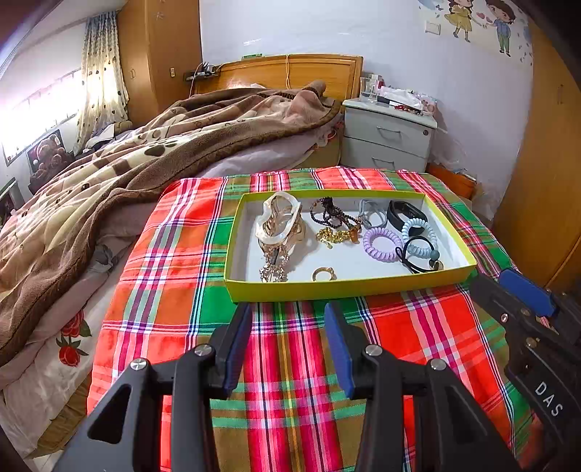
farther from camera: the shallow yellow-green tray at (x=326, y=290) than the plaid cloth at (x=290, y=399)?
yes
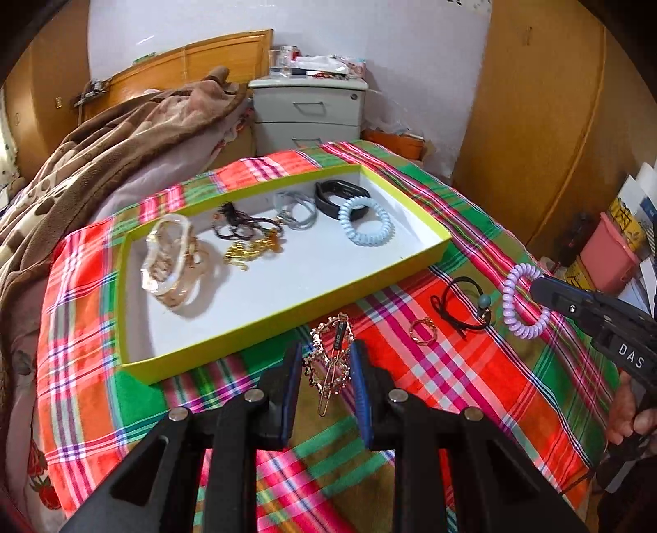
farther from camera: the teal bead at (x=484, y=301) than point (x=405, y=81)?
no
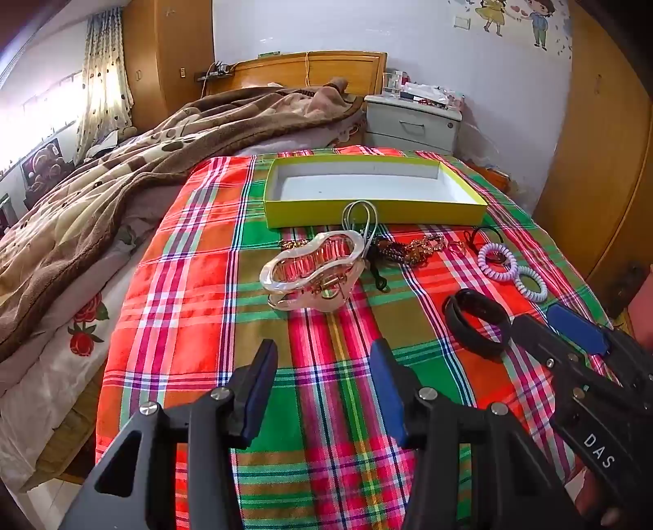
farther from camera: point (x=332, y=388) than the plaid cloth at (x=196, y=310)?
no
